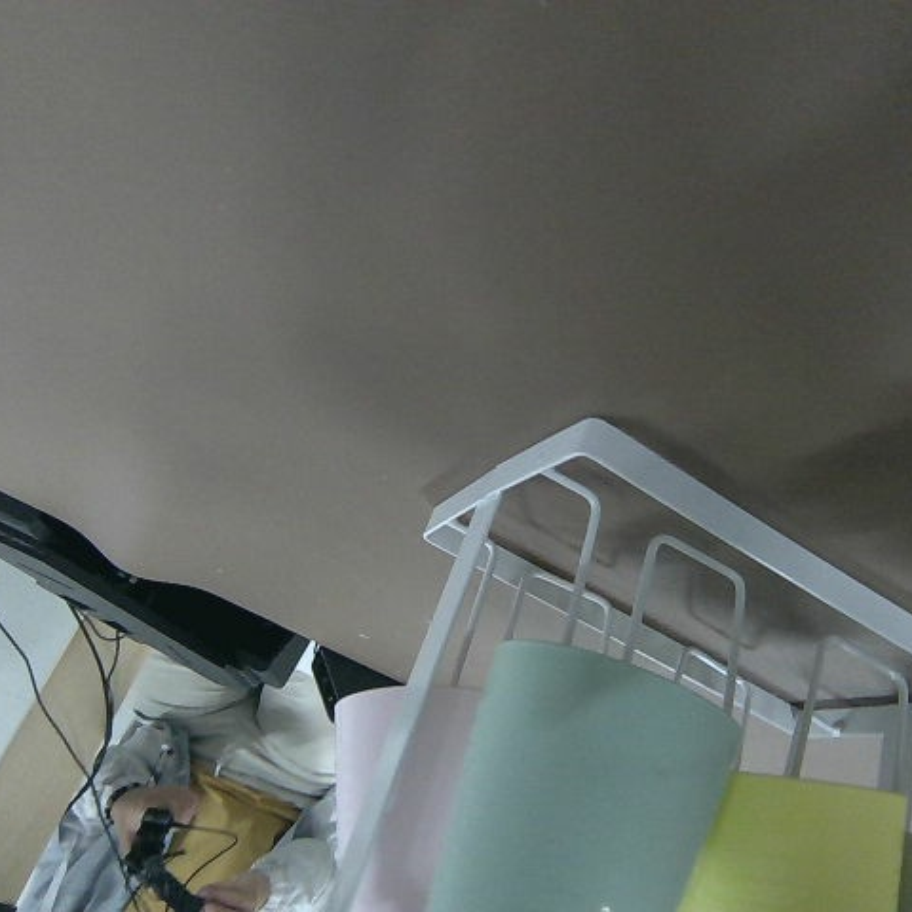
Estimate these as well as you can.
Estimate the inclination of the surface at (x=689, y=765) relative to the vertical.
approximately 11 degrees
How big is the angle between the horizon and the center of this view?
approximately 27 degrees
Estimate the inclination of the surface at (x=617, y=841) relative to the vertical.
approximately 11 degrees
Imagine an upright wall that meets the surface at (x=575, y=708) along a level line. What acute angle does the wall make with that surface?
approximately 12 degrees
